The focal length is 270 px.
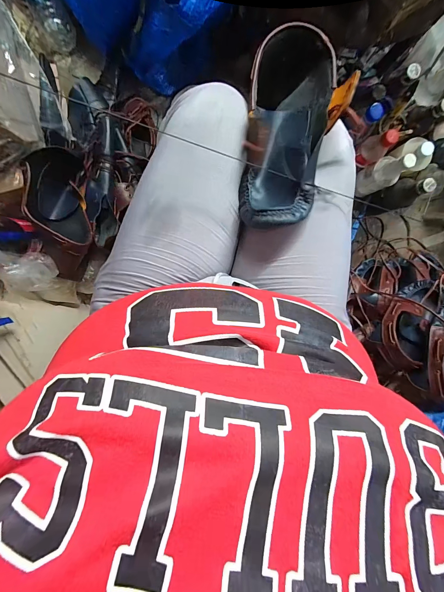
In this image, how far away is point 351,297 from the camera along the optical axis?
0.663 metres

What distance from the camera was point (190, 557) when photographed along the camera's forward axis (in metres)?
0.111

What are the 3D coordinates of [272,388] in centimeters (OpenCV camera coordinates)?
(2.9, 5.4, 15.5)

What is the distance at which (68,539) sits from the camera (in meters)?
0.104

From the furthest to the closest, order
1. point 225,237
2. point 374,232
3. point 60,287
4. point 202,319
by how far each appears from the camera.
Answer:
point 374,232 → point 60,287 → point 225,237 → point 202,319

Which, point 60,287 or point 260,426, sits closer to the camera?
point 260,426

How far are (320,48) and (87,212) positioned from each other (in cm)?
48.2

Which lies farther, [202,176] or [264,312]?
[202,176]

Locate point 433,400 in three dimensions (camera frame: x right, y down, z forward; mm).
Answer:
(393, 194, 496)

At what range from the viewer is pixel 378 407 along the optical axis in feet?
0.514

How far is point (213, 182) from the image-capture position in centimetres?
30.0

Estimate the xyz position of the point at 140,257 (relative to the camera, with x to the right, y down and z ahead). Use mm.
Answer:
(-94, -44, 306)

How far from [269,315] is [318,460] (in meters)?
0.112

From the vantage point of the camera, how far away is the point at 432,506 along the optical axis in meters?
0.129

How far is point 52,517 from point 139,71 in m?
0.859

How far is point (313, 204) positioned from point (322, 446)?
251 mm

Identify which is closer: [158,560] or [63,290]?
[158,560]

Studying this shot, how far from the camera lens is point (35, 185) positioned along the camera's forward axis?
0.499m

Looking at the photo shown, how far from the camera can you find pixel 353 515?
0.124 meters

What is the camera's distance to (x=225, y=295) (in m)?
0.231

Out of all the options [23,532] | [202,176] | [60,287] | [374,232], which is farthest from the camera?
[374,232]

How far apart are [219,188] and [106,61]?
604 mm

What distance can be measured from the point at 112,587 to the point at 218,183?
31.5 centimetres
